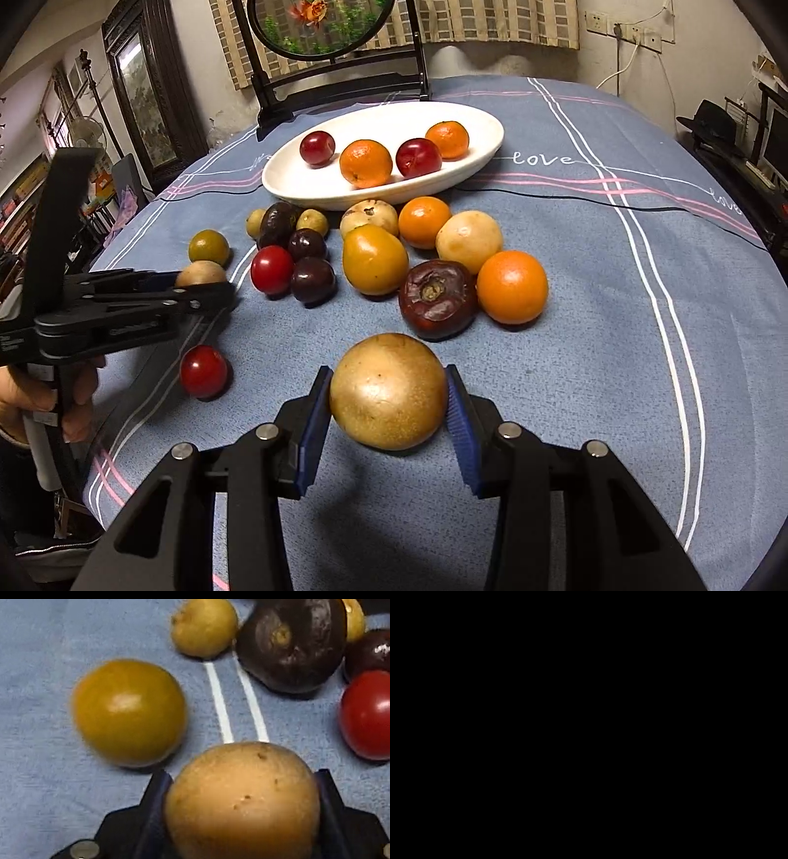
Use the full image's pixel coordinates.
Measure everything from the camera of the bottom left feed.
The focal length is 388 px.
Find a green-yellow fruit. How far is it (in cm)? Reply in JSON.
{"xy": [130, 711], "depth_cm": 11.8}
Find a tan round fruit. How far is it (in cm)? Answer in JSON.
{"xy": [243, 812], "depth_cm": 9.2}
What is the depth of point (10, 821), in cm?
12.0
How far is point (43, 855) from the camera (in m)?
0.12
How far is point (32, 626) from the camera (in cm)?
17.4
